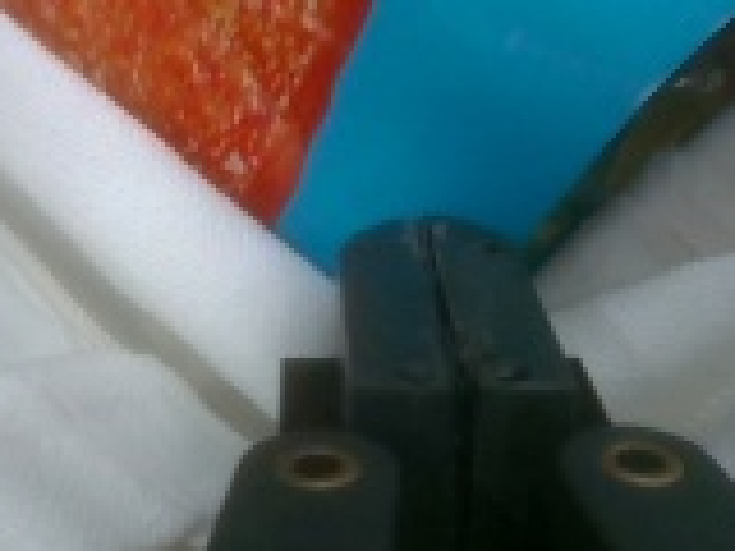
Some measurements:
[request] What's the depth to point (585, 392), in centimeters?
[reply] 7.8
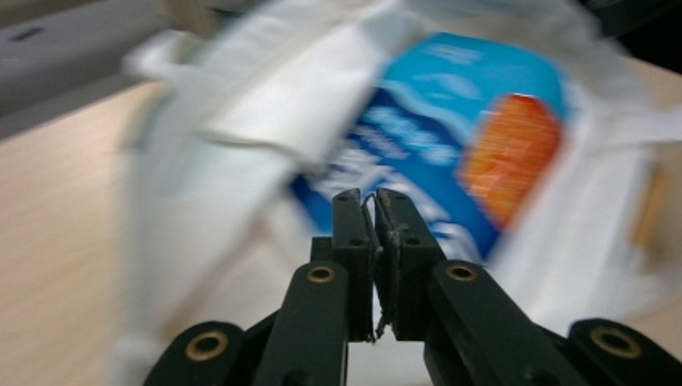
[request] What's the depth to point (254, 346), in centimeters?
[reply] 6.1
